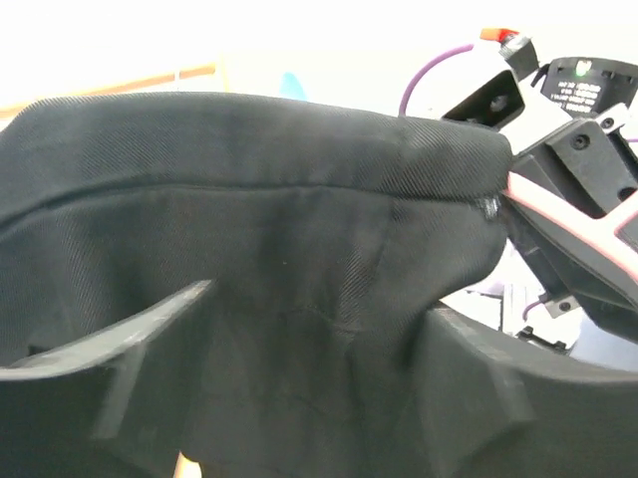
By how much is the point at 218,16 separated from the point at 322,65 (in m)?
0.25

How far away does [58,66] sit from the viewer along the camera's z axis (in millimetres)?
625

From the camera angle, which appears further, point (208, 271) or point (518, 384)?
point (208, 271)

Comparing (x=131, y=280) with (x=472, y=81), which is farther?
(x=472, y=81)

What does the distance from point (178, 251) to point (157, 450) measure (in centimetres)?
6.5

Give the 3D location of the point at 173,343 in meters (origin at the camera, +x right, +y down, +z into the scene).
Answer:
(-0.038, 0.028, 0.107)

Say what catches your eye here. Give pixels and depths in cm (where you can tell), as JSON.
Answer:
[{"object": "pink hanger", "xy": [567, 224]}, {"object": "skirt", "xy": [299, 230], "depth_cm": 13.3}]

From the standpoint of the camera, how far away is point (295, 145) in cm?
12.6

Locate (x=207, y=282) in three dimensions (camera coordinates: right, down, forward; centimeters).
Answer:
(-3.6, 1.4, 13.5)

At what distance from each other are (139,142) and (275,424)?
11.2cm

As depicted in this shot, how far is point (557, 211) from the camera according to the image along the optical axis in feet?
0.44

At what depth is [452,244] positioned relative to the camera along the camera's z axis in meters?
0.12

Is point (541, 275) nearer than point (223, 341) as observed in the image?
No

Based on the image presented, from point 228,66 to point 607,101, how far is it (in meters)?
0.36

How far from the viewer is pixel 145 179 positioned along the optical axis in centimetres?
13.3

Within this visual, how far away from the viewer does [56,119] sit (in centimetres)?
13.4

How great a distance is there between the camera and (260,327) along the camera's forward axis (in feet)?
0.46

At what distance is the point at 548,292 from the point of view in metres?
0.23
